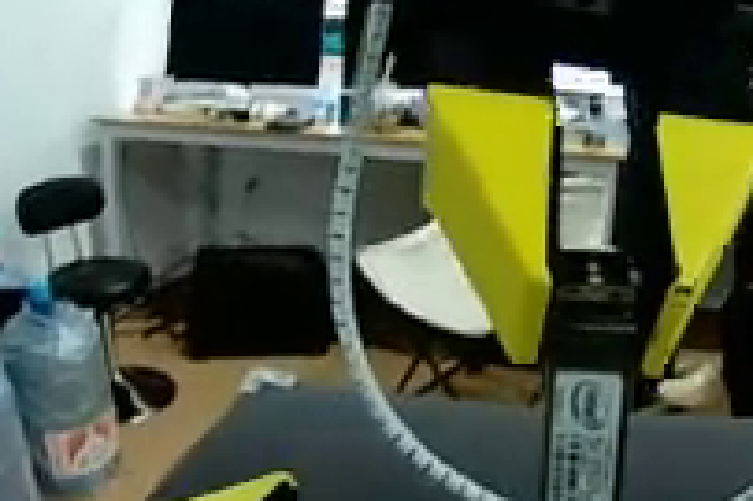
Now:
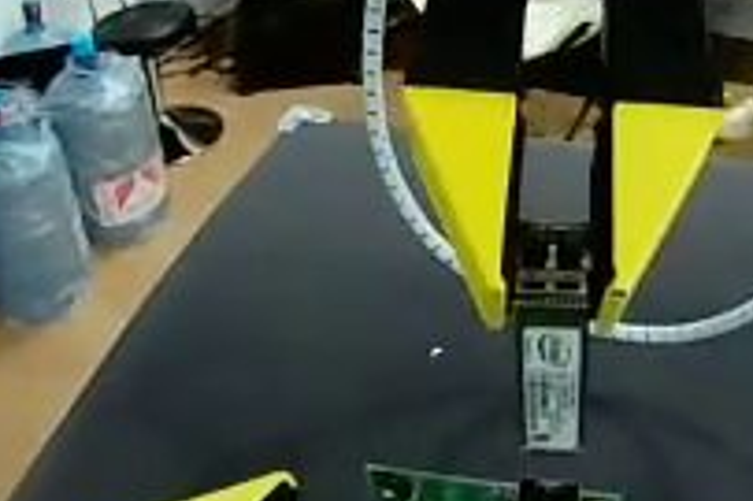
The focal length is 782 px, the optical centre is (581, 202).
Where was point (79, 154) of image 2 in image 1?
[31, 400]
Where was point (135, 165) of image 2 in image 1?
[87, 418]
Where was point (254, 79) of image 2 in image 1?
[207, 346]
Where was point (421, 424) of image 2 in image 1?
out of view
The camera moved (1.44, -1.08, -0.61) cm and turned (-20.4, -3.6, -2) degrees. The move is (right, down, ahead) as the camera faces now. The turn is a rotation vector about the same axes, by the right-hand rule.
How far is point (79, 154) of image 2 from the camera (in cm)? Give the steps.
Same point in image 1: (31, 400)
Lens distortion: too large to triangulate
Depth by eye ≈ 147.2 cm
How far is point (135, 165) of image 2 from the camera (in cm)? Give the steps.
Same point in image 1: (87, 418)
Lens distortion: too large to triangulate
Depth by eye ≈ 159.3 cm
